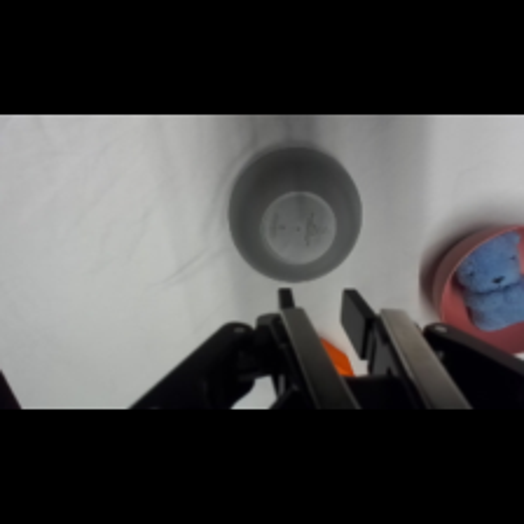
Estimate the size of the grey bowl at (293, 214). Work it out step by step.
True span: about 16.7 cm
Edges: (295, 148), (295, 281)
Span in the image = 281 - 148 = 133 px
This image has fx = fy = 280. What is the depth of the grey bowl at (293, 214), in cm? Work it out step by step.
Depth = focal length * true span / span in the image = 280 * 16.7 / 133 = 35.2 cm
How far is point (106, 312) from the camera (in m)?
0.43
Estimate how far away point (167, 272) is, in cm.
40.9
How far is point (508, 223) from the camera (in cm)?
37.9
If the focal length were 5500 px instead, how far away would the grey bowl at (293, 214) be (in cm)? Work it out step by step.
Depth = focal length * true span / span in the image = 5500 * 16.7 / 133 = 690.6 cm
